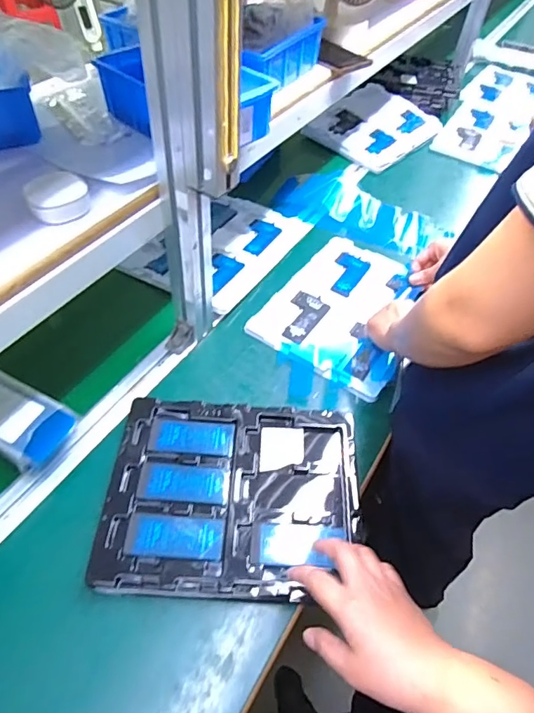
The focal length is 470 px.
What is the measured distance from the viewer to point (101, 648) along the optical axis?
0.441m

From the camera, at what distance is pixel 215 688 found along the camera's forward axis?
0.425m

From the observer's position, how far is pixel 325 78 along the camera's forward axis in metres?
0.754

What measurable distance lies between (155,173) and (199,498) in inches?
14.08

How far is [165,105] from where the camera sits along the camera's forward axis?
44.4 centimetres

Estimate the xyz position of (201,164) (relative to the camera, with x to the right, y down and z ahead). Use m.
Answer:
(-0.064, -0.189, 0.465)

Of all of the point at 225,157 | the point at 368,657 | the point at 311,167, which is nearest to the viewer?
the point at 368,657

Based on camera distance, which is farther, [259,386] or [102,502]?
[259,386]

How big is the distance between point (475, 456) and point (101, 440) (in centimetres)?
44.3

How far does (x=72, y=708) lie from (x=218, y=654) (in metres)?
0.133

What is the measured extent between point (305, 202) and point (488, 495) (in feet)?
2.152

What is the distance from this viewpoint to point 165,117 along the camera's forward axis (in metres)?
0.453

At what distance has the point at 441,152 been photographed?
1125mm

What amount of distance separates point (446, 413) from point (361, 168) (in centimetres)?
71.2

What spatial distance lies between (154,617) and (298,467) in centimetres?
21.1

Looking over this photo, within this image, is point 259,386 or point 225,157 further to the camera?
point 259,386

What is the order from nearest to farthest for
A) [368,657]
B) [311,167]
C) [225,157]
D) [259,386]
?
[368,657], [225,157], [259,386], [311,167]

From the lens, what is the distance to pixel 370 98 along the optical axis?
3.873 feet

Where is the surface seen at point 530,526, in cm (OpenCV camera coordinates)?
(82.0, 52.8, 143.8)

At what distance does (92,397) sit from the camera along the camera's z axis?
61.0 centimetres

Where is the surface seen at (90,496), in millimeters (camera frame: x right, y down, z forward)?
(-197, 156, 524)

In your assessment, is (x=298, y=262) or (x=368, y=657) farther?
(x=298, y=262)

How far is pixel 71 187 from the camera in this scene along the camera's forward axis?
0.471 m
